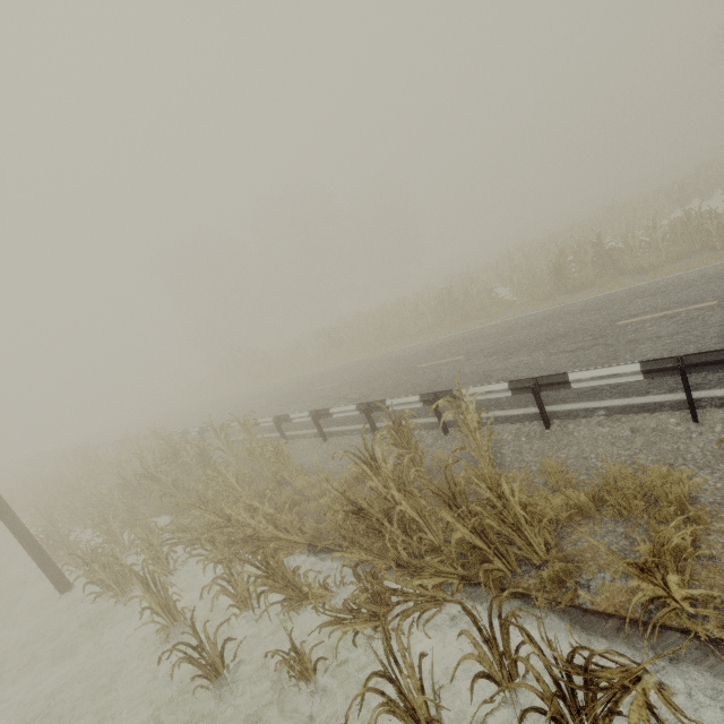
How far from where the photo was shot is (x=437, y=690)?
4156 millimetres

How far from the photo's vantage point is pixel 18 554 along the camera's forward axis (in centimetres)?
1530

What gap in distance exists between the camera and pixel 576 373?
607 cm

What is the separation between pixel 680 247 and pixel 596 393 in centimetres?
966

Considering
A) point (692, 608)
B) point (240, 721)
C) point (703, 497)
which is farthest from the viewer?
point (240, 721)

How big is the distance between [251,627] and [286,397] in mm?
11515

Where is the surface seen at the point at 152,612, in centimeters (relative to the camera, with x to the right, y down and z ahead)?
(-344, 411, 594)

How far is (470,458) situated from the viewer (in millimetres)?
6707

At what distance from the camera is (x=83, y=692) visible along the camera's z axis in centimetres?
648

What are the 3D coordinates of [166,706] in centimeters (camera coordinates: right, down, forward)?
(-297, 524, 551)

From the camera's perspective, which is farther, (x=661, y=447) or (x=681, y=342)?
(x=681, y=342)

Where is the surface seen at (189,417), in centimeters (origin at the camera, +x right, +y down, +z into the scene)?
(-1180, 383, 2477)

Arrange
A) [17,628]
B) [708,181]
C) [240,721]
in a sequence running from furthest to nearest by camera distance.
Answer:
[708,181] > [17,628] > [240,721]

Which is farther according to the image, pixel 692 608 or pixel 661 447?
pixel 661 447

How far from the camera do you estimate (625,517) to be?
13.9 ft

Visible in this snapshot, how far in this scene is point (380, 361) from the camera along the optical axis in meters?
16.0

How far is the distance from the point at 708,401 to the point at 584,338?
3.71m

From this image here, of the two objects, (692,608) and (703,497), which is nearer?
(692,608)

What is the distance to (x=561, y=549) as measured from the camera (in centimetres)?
415
